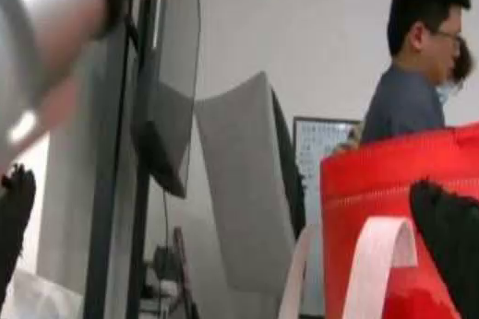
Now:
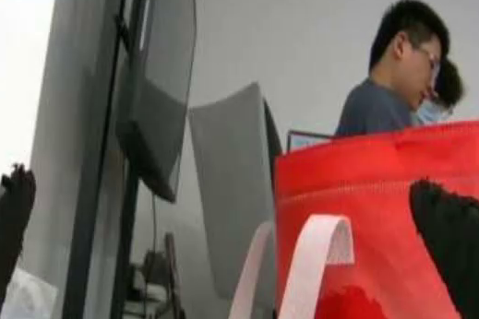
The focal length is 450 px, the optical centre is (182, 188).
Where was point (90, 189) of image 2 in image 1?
[105, 192]
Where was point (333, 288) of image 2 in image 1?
[396, 291]
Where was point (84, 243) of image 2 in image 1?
[101, 247]
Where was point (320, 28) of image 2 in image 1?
[323, 11]
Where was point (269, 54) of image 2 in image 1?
[273, 42]
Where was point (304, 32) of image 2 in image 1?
[306, 17]
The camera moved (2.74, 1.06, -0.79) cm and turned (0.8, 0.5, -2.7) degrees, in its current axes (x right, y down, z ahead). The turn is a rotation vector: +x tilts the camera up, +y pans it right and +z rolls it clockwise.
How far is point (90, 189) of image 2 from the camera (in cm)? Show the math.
In image 1: (105, 192)
Lens distortion: small
With the camera's turn undone = (105, 192) rotated by (-0.8, -0.5, 2.7) degrees = (101, 195)
Shift in x = 101 − 90 = 11 px
Pixels from centre = 101 − 182 = -81 px
Depth = (focal length × move right − pixels from centre × move ahead) / shift = (450 × 2.74 − (-81) × (-0.79)) / 11 = (1233 − 63.99) / 11 = 1169.01 / 11 = 106.3 cm
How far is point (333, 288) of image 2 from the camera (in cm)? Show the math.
In image 1: (396, 291)
Lens distortion: small, but non-square pixels can throw off triangulation
Estimated depth ≈ 24.6 cm
